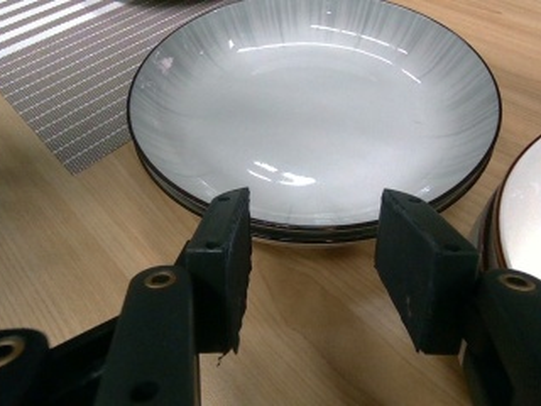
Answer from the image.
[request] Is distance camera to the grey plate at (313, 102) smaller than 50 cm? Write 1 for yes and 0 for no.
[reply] 1
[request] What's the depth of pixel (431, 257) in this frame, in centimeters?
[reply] 7.0 cm.
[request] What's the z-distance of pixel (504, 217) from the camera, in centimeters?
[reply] 8.7 cm.
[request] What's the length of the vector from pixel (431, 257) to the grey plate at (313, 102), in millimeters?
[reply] 161 mm.
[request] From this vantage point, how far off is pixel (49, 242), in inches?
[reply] 7.1 in.
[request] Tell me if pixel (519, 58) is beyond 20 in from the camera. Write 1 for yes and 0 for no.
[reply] 0
